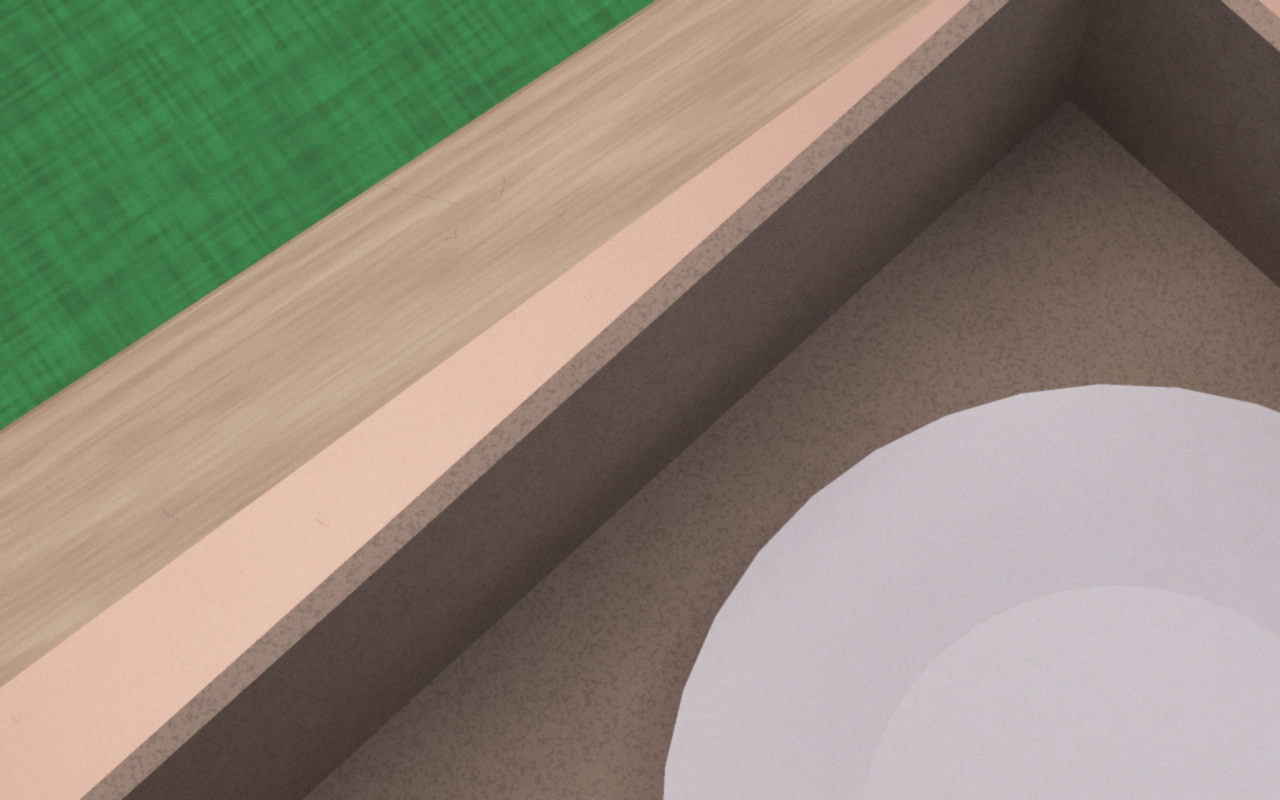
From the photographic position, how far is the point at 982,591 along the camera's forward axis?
2.933 feet

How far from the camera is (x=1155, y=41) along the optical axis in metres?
0.878

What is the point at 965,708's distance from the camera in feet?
2.905

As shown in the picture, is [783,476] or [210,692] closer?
[210,692]

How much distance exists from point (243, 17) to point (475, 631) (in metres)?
0.861

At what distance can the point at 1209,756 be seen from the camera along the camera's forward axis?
87.9 centimetres

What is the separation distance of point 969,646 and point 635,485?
10.3 cm

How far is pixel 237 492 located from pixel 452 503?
0.479 feet

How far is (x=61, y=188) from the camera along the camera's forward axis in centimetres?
166.5

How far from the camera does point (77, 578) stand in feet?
2.995

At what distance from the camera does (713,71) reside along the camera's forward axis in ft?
3.154

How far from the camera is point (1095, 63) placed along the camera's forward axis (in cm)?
91.9

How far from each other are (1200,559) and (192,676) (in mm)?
281

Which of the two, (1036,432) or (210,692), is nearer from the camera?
(210,692)

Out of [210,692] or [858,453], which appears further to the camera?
[858,453]

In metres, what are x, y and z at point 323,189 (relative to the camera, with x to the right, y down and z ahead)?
(-0.162, -0.108, 1.661)

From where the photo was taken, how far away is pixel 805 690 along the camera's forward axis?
2.889 ft

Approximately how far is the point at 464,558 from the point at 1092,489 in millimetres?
183

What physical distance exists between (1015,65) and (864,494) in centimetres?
12.4

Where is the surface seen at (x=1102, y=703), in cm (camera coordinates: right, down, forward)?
(12.6, 8.3, 88.5)

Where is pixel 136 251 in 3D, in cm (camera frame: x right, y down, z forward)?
(-25.7, -7.6, 165.2)
